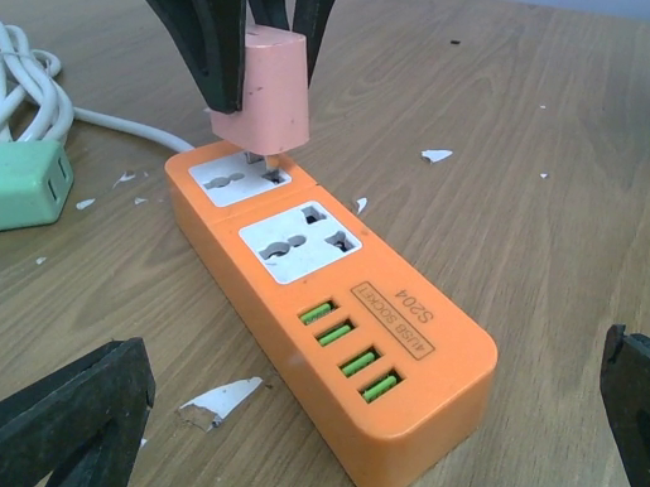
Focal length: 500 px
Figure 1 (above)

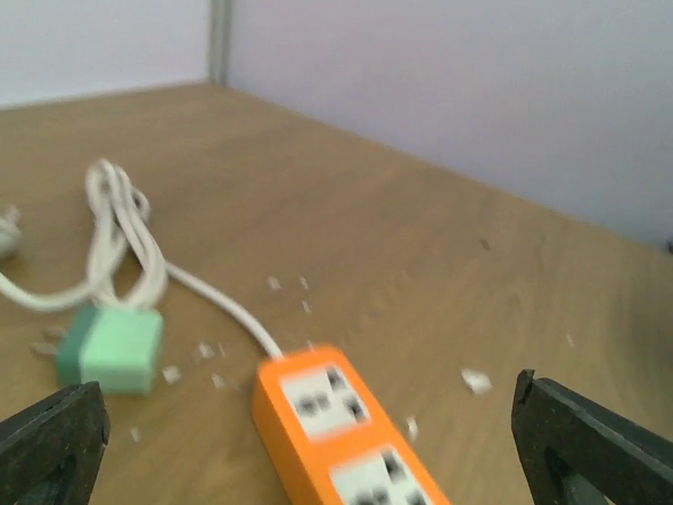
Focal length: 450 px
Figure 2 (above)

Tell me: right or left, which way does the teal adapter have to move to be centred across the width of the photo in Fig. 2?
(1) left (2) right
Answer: (2) right
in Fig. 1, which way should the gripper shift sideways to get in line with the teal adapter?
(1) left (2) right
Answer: (1) left
